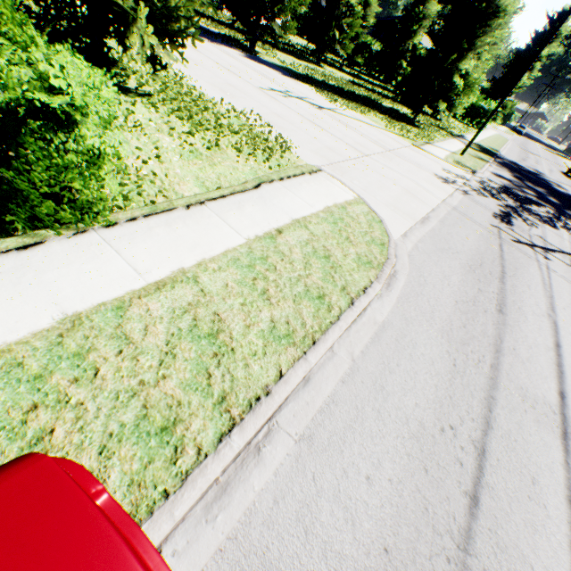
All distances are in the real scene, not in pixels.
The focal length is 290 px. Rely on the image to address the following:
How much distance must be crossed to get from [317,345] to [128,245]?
2820mm

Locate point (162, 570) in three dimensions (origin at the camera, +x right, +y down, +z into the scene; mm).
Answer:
(-683, 1586, 1589)

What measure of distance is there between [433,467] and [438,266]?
457cm

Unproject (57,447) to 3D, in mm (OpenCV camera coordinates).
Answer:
(-1748, 1242, 2189)

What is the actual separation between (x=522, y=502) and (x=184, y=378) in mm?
4072

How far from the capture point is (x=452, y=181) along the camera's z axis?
12531 mm

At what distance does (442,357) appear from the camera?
453 cm

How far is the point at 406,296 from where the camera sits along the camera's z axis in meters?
5.36

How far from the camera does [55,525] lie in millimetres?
1206

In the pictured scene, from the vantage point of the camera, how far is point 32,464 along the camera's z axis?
1325mm

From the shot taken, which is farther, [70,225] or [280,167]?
[280,167]

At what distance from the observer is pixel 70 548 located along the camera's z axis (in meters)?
1.18

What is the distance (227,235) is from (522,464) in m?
5.13

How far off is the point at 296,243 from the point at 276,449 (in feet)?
11.0

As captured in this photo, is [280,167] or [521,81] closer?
[280,167]

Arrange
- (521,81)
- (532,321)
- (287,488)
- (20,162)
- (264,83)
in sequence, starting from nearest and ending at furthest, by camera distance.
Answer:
(287,488), (20,162), (532,321), (264,83), (521,81)

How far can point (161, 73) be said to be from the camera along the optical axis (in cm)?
923

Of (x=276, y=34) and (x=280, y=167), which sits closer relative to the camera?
(x=280, y=167)

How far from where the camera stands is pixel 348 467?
2.92m

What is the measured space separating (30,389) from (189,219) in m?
3.01

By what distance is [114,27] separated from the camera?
657 cm

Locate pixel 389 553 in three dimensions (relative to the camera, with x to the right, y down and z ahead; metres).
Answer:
(0.92, 2.38, 2.53)

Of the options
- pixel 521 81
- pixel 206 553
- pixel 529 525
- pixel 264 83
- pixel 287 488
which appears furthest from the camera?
pixel 521 81
